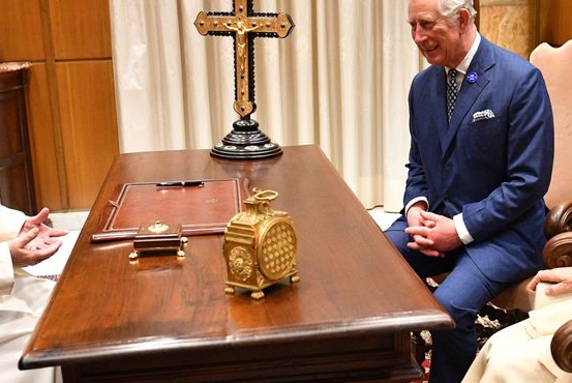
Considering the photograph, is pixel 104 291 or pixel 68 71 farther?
pixel 68 71

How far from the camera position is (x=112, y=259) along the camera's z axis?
87.1 inches

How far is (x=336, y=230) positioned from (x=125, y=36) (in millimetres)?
3444

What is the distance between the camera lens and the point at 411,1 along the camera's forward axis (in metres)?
2.98

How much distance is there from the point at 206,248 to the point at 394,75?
12.2 feet

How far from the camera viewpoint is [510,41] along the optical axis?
17.6ft

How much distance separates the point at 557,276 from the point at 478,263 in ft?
1.20

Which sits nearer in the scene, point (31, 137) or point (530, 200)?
point (530, 200)

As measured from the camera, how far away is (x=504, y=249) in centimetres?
294

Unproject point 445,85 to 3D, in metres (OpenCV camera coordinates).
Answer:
(0.56, -0.37, 3.14)

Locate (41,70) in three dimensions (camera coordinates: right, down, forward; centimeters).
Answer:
(-153, -75, 568)

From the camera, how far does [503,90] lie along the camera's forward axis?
293cm

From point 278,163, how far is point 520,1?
2.64 meters

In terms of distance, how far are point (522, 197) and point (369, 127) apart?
117 inches

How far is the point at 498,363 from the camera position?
7.19ft

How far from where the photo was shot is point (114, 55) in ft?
18.2

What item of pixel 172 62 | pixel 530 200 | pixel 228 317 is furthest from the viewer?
pixel 172 62

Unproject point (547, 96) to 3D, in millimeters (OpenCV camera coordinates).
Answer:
(864, -312, 2945)

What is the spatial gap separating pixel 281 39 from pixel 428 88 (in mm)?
2738

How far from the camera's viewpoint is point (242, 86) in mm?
3473

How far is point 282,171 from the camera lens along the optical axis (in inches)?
125

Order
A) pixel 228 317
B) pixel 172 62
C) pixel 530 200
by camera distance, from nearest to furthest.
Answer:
pixel 228 317, pixel 530 200, pixel 172 62

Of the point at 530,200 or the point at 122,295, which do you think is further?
the point at 530,200
